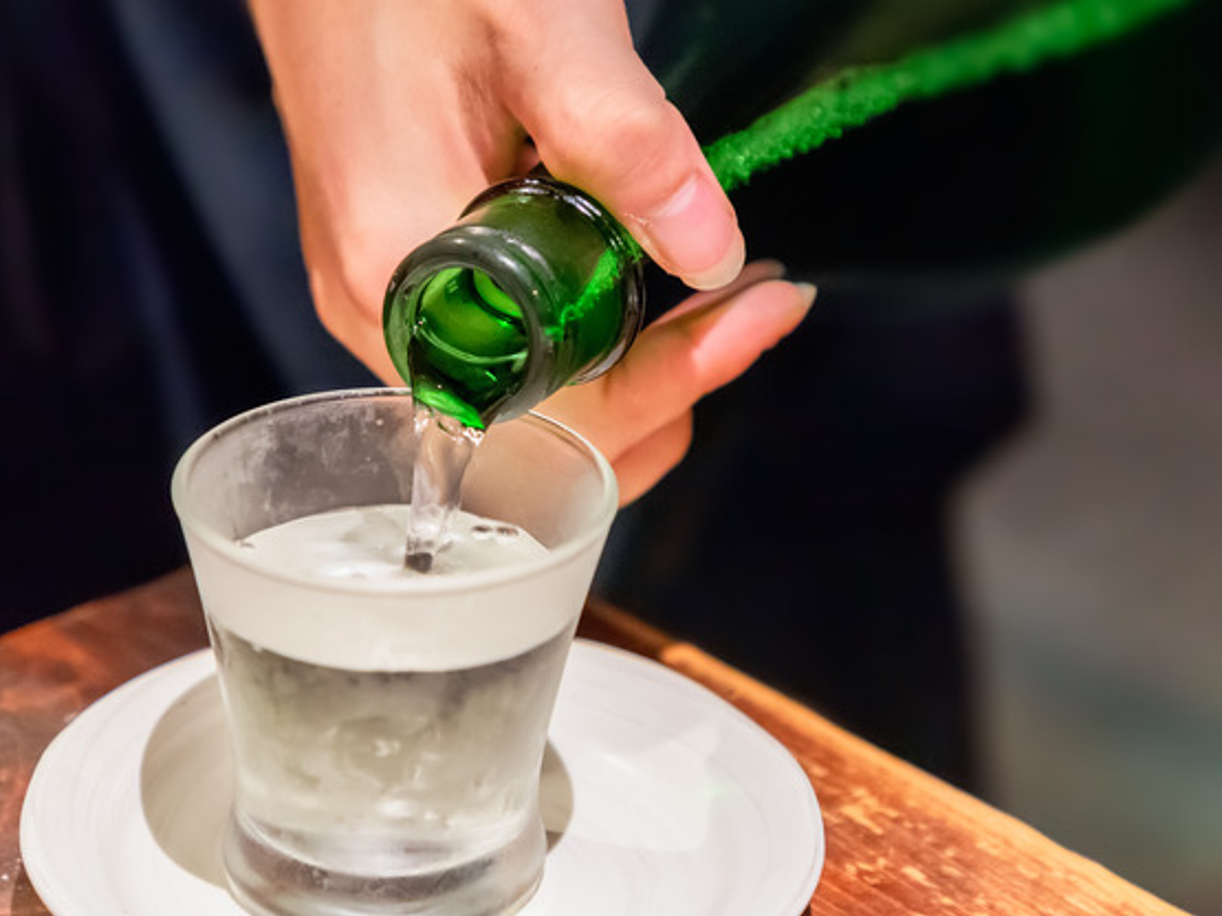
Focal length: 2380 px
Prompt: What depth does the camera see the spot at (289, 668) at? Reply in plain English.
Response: The depth at the spot at (289, 668) is 36.1 cm.

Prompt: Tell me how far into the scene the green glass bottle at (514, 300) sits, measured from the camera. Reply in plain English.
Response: The camera sees the green glass bottle at (514, 300) at a depth of 38.6 cm.

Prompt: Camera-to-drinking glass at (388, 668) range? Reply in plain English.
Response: The depth of the drinking glass at (388, 668) is 35.6 cm.

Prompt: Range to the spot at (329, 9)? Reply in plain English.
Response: The picture puts the spot at (329, 9) at a depth of 49.9 cm.

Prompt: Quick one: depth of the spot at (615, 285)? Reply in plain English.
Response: In this image, the depth of the spot at (615, 285) is roughly 41.0 cm.

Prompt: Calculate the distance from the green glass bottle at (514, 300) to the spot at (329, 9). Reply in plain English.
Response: The direct distance between the green glass bottle at (514, 300) and the spot at (329, 9) works out to 14.0 cm.

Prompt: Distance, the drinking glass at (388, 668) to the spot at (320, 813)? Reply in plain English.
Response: Straight-line distance, the drinking glass at (388, 668) to the spot at (320, 813): 3.2 cm.

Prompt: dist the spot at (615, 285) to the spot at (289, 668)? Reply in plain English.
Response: A straight line from the spot at (615, 285) to the spot at (289, 668) would be 9.4 cm long.

